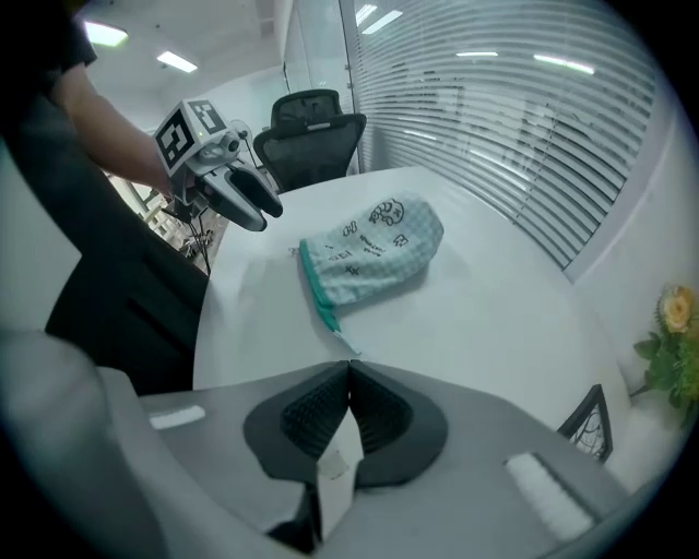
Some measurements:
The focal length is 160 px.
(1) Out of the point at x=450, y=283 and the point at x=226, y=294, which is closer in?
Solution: the point at x=450, y=283
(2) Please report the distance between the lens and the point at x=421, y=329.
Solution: around 16.6 cm
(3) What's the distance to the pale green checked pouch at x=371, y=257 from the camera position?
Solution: around 20.6 cm
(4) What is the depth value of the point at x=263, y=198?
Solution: around 22.4 cm
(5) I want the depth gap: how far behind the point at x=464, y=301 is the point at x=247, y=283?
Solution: around 6.3 cm
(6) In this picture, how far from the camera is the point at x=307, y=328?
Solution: around 18.3 cm
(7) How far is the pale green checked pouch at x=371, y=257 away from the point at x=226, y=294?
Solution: around 23.3 cm
